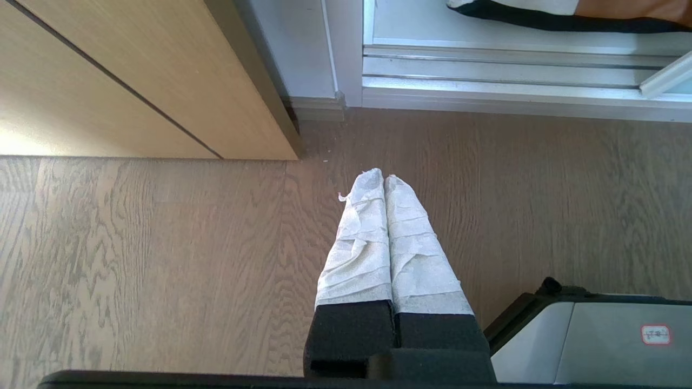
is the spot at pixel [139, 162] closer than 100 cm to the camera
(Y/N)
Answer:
Y
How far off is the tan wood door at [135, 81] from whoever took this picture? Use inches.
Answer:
16.2 in
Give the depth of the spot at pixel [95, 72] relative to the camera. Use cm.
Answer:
39.2 cm
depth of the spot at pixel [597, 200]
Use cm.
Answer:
71.0 cm
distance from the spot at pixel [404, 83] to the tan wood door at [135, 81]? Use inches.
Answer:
18.3 in
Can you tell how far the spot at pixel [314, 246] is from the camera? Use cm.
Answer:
70.4 cm
